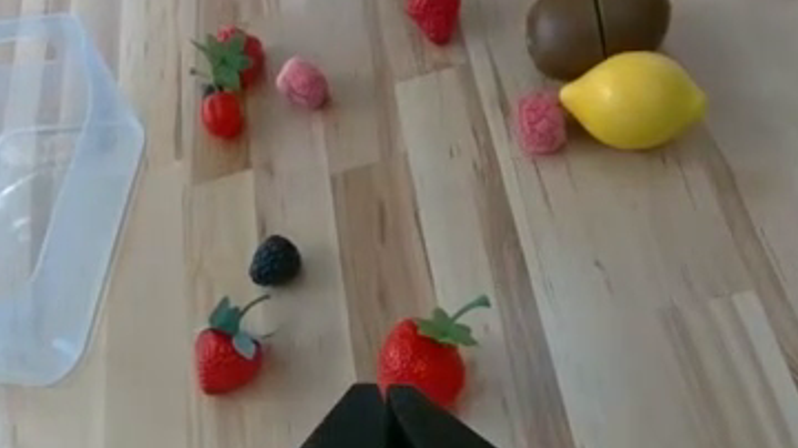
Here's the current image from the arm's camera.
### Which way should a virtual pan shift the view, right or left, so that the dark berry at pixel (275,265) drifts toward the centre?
Left.

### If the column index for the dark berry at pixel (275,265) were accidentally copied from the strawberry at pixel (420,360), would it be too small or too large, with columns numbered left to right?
Too large.

